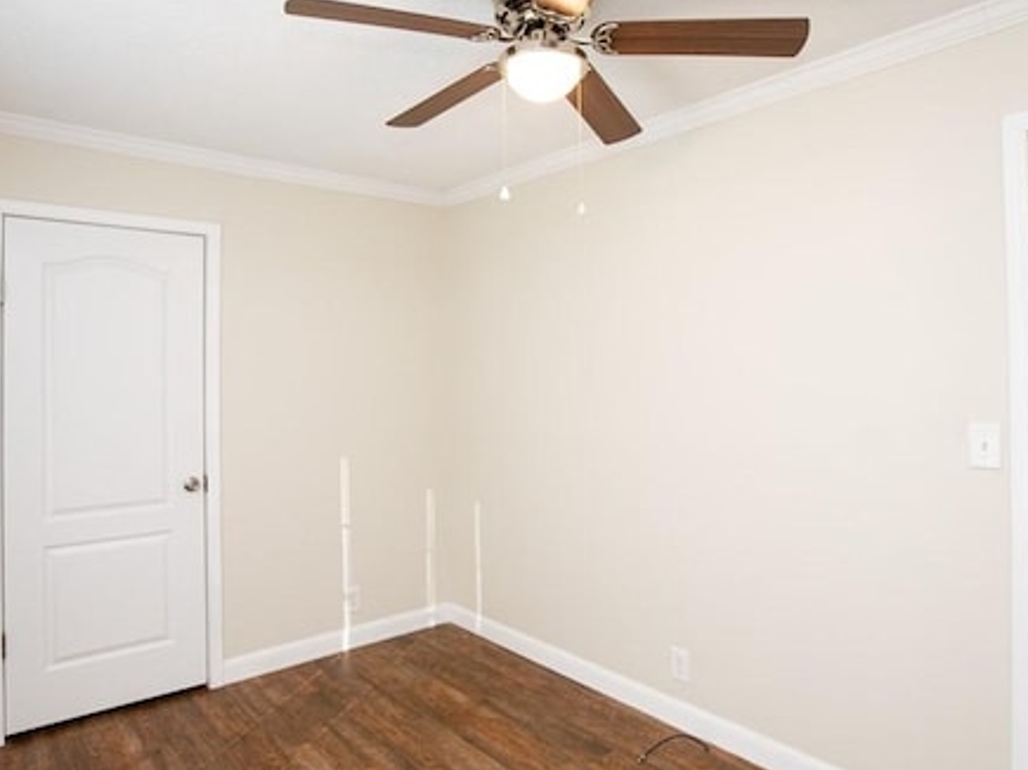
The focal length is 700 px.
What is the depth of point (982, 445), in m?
2.068
